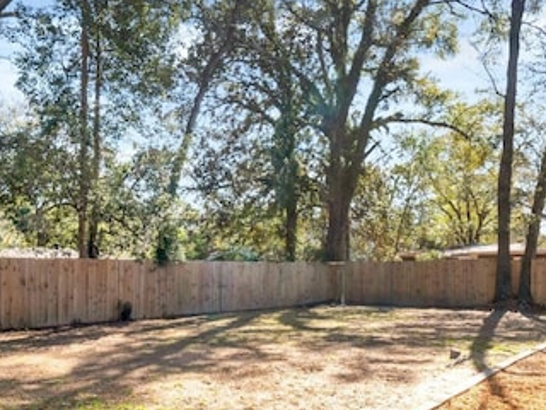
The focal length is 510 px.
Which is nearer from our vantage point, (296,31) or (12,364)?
(12,364)

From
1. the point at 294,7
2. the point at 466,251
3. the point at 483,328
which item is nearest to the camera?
the point at 483,328

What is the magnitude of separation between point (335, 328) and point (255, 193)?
8.60m

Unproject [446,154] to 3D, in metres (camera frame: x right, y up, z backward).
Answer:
(8.11, 2.24, -25.21)

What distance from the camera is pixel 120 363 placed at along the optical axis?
240 inches

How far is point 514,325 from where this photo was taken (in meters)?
10.3

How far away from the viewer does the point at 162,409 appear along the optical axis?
13.4ft

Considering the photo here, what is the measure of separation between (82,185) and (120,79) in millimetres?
2834

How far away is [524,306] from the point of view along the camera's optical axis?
1352 cm

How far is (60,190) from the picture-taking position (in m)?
10.6

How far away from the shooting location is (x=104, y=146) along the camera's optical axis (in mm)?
11780

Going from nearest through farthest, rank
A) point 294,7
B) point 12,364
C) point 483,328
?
point 12,364, point 483,328, point 294,7

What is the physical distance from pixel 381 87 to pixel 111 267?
439 inches

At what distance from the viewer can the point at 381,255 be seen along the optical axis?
28562 mm

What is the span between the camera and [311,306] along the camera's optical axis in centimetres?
1535

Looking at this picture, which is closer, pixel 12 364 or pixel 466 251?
pixel 12 364

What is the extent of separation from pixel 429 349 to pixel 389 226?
21667 mm

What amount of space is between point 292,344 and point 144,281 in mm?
4841

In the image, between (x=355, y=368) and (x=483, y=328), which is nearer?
(x=355, y=368)

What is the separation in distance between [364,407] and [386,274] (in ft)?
41.5

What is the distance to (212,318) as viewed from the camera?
11.6 m

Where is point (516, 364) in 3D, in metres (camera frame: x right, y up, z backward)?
(2.85, -1.89, -6.01)

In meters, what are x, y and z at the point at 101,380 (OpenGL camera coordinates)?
(-1.81, -1.85, -5.12)
